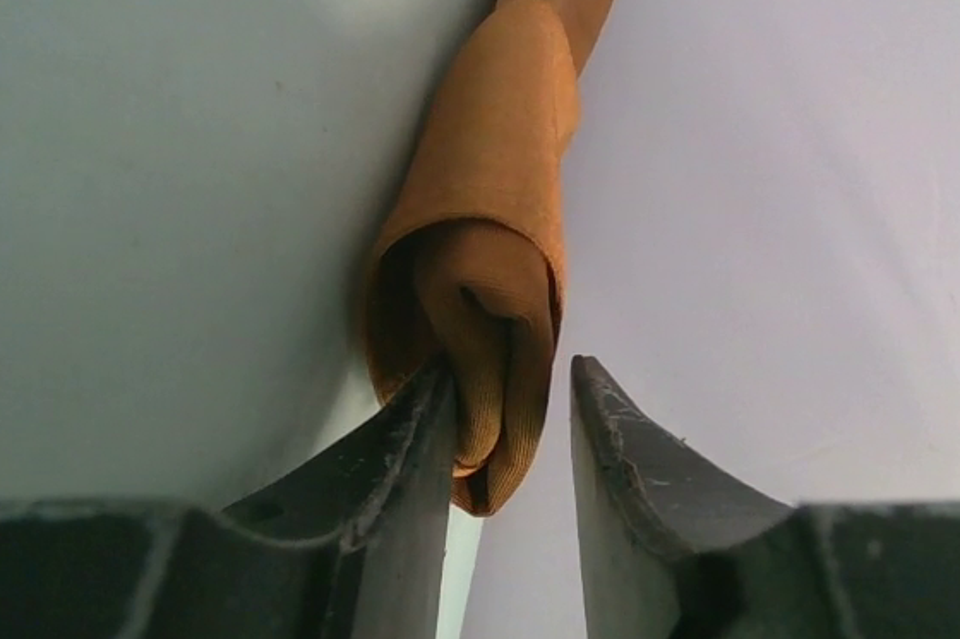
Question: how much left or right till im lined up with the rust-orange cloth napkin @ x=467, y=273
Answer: left: 0.9 cm

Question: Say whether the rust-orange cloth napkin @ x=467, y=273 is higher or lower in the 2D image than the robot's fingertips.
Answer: higher

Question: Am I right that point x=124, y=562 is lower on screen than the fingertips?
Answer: yes

